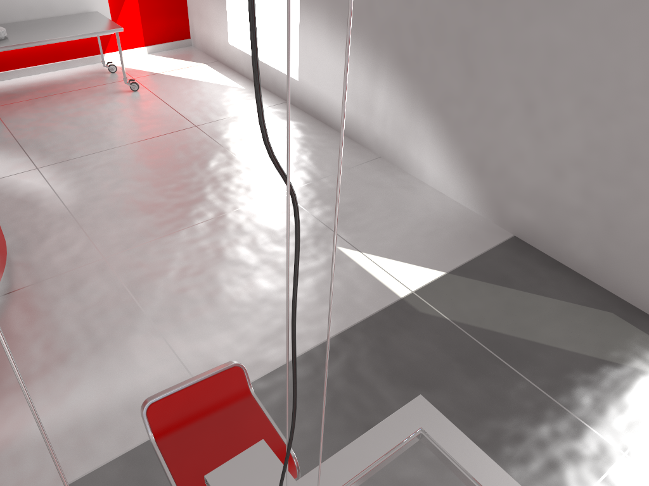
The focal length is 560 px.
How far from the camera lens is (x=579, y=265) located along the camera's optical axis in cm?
393

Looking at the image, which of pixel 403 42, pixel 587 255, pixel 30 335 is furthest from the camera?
pixel 403 42

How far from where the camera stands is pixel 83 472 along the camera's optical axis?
2625 millimetres

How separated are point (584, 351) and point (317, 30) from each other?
144 inches

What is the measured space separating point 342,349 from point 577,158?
1.98 meters

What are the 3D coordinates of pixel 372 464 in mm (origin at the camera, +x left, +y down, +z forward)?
(-138, 641, 1626)

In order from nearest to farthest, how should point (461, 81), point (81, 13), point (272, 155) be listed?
point (272, 155)
point (461, 81)
point (81, 13)

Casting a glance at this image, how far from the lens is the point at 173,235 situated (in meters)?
4.11

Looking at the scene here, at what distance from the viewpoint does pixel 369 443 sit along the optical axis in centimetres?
168

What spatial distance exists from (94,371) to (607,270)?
3.28 meters

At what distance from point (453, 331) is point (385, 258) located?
0.79 m

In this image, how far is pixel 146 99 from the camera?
19.8 feet

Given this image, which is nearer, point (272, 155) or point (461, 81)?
point (272, 155)

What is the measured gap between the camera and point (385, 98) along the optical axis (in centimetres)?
489

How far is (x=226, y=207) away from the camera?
14.5 ft

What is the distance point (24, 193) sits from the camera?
4.47 meters

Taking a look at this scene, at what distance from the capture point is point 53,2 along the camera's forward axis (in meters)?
5.94

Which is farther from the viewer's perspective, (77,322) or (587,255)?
(587,255)

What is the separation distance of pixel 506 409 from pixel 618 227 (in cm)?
148

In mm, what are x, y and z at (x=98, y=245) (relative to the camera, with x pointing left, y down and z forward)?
(1603, 16, 3987)

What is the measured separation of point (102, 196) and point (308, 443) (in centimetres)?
276

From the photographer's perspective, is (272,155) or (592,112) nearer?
(272,155)

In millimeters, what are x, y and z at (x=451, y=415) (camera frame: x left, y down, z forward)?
(-670, 911, 2964)
